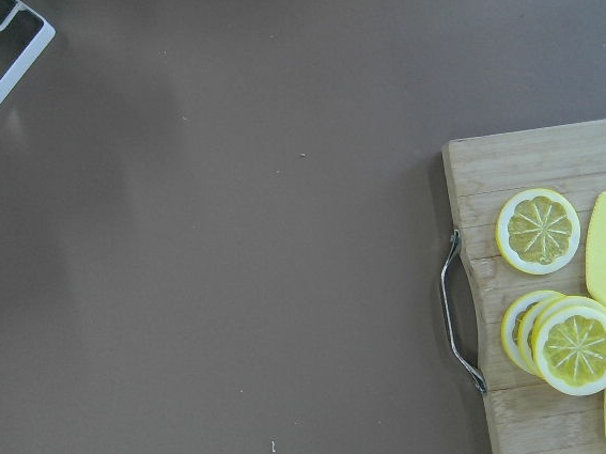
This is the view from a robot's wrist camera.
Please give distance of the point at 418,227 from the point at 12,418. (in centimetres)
31.4 cm

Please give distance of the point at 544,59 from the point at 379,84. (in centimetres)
12.4 cm

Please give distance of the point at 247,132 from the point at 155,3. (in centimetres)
12.0 cm

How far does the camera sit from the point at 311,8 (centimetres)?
37.2 cm

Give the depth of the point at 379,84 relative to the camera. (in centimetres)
36.6 cm

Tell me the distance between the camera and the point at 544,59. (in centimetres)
36.9 cm

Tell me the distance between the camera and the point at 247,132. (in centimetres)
36.2 cm

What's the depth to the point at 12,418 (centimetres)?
34.1 cm

